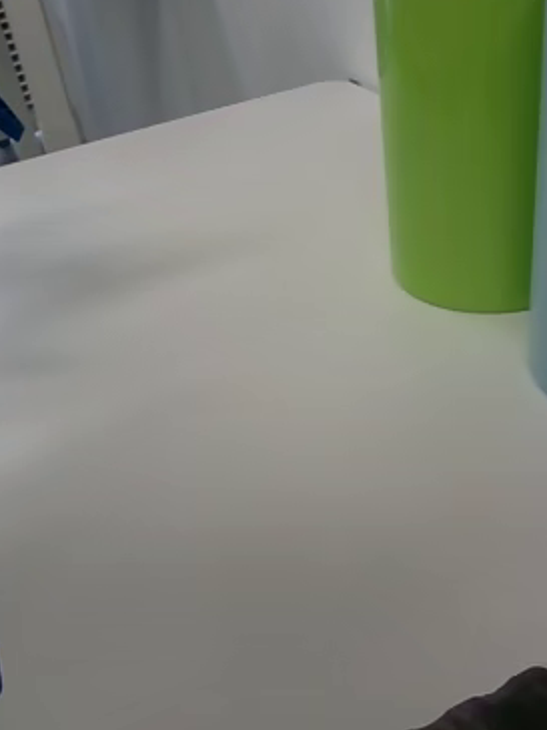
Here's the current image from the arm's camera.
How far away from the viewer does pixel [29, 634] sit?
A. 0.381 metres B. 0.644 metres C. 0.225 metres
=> A
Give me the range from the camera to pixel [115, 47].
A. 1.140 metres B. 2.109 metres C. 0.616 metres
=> B
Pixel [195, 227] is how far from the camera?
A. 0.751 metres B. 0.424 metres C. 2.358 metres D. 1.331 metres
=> A
